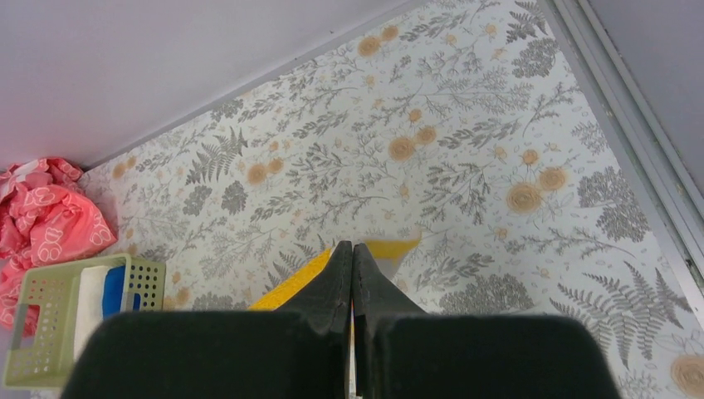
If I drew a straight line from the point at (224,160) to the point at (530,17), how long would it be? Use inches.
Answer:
21.7
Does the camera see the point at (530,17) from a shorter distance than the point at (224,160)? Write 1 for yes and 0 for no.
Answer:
1
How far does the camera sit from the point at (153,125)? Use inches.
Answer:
30.1
